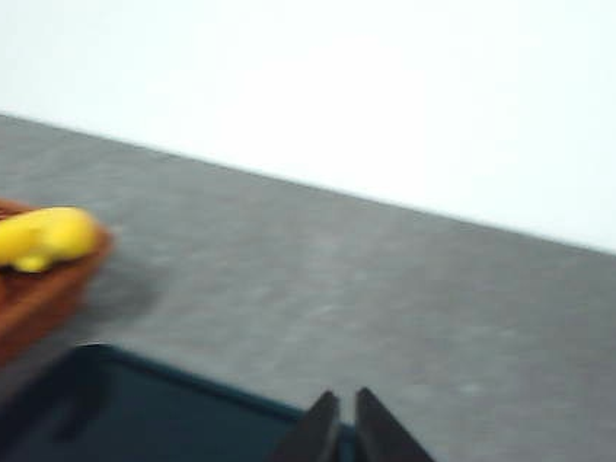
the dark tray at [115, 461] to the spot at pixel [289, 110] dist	0.462 metres.
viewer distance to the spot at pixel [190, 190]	0.798 metres.
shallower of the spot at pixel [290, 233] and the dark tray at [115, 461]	The dark tray at [115, 461].
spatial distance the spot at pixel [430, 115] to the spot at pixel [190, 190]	0.297 metres.
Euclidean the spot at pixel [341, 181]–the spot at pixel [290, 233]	0.118 metres.
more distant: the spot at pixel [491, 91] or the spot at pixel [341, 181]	The spot at pixel [341, 181].
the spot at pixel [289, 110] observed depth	0.783 metres.
